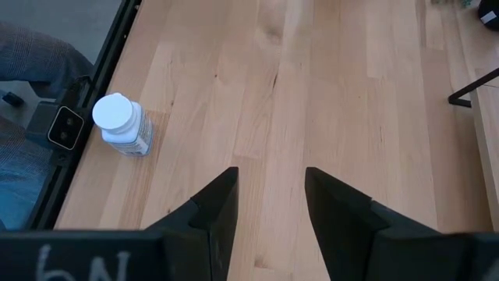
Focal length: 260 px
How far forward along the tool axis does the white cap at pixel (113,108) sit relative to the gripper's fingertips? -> 6.3 inches ahead.
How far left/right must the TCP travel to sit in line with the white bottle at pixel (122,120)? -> Roughly 5.5 inches to the left.
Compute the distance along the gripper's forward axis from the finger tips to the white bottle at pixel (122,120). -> 6.0 inches more.
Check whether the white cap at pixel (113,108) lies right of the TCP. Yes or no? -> No.
